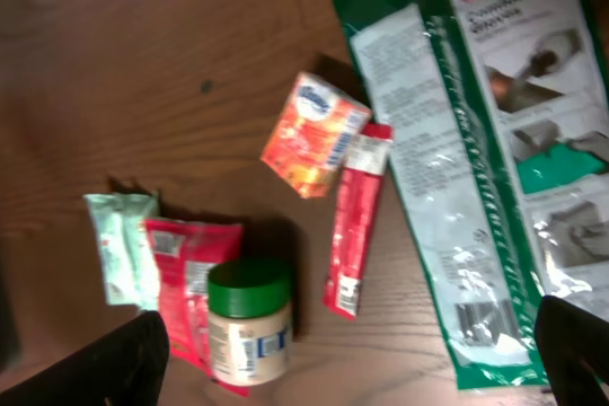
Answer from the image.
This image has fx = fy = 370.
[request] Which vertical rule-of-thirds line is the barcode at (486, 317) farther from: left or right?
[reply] Left
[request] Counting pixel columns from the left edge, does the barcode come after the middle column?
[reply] Yes
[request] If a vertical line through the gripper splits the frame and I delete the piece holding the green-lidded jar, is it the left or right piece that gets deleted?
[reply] Left
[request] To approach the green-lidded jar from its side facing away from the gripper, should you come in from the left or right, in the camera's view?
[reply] Left
